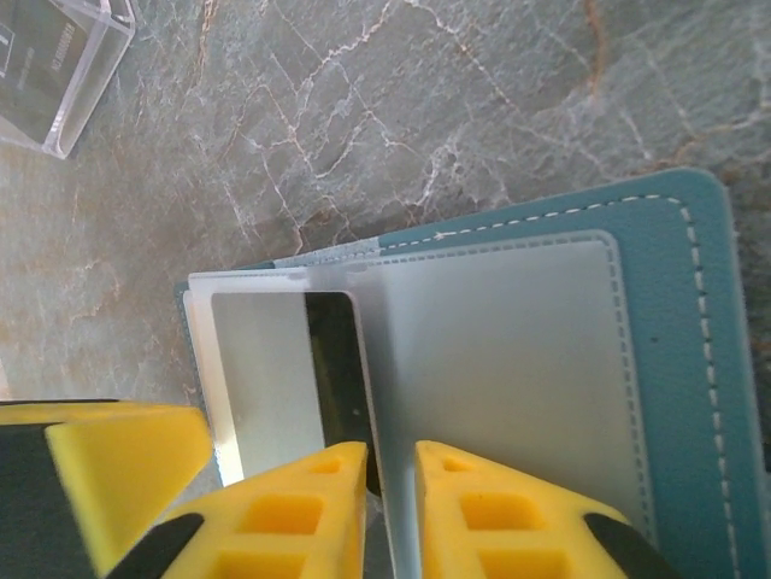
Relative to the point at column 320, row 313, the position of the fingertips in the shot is lower.
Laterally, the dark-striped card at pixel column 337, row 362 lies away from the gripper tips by 0.01 m to the left.
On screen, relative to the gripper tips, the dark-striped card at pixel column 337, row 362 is higher.
